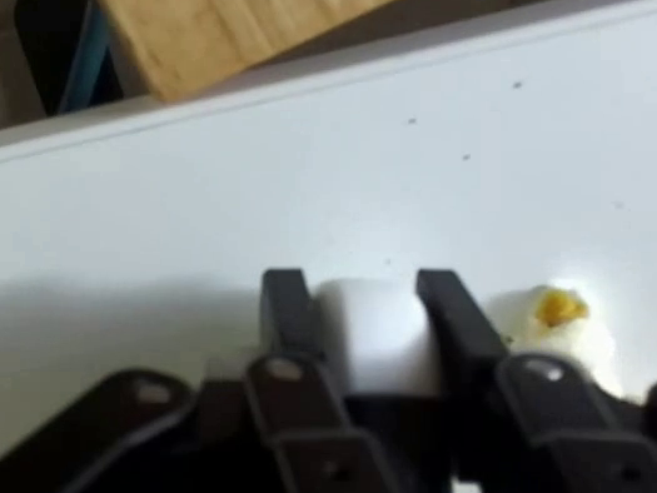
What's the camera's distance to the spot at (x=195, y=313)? approximately 20.4 cm
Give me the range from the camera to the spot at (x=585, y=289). approximately 20.3 cm
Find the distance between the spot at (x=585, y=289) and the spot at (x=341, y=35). approximately 7.4 cm
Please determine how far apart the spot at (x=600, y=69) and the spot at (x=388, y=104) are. approximately 3.9 cm
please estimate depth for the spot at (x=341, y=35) approximately 19.0 cm
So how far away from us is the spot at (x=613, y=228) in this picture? approximately 19.7 cm
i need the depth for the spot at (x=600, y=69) approximately 18.0 cm
